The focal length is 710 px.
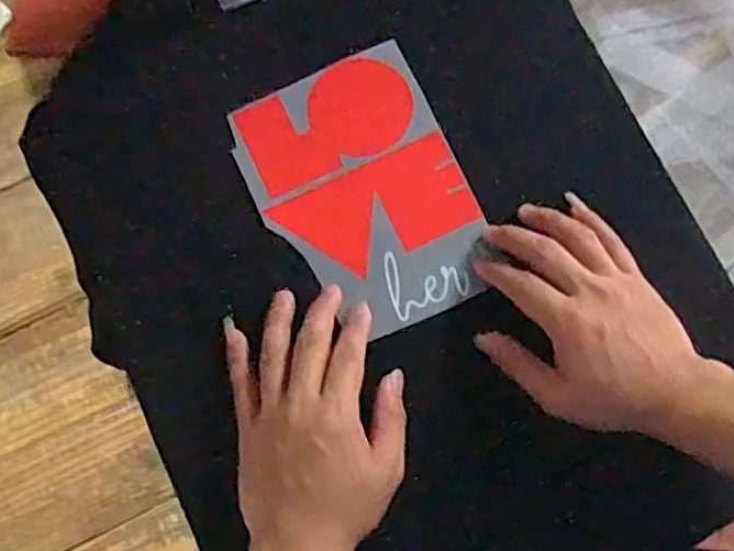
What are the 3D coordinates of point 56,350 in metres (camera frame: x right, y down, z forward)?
(-0.270, 0.066, 0.635)

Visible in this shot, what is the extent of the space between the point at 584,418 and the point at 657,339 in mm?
66

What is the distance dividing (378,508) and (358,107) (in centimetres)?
27.9

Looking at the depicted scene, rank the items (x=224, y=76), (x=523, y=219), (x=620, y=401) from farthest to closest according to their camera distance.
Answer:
(x=224, y=76) → (x=523, y=219) → (x=620, y=401)

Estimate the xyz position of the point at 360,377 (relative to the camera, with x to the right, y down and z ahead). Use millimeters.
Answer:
(-3, 65, 446)

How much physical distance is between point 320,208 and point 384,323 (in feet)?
0.308

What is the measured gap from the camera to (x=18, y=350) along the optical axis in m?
0.636

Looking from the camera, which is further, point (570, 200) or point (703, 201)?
point (703, 201)

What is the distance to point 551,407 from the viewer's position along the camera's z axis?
1.421ft

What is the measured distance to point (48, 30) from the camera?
27.87 inches

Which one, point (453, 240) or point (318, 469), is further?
point (453, 240)

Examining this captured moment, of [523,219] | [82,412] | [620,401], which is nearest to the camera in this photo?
[620,401]

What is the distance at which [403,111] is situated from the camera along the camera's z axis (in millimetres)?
513

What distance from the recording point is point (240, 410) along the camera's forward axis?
45.6cm

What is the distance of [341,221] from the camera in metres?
0.500

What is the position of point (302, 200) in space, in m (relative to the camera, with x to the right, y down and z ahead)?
(-0.044, -0.052, 0.504)

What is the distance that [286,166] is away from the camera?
20.14 inches

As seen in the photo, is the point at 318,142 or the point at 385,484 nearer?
the point at 385,484

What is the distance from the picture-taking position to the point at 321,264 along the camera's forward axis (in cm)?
49.3

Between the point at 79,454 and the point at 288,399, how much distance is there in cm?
28.3

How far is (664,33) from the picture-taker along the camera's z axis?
657 millimetres

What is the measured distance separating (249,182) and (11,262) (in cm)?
27.7

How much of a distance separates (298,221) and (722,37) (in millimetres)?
453
